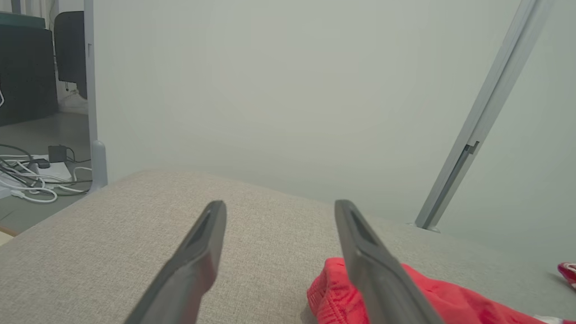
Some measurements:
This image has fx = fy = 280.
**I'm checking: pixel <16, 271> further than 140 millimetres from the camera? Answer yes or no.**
yes

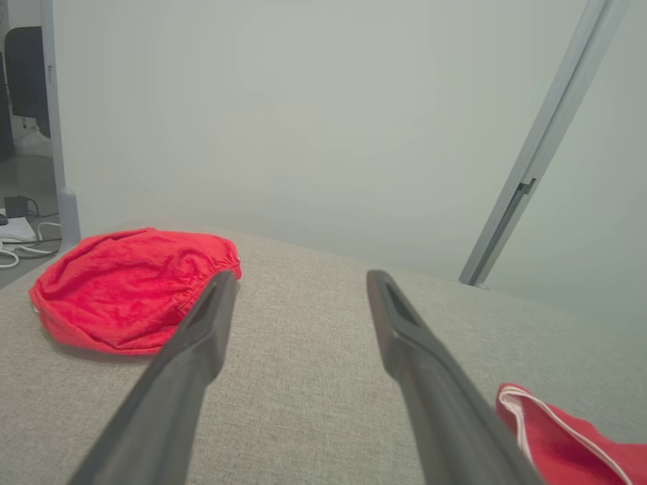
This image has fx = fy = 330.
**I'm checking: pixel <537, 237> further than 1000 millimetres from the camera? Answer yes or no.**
no

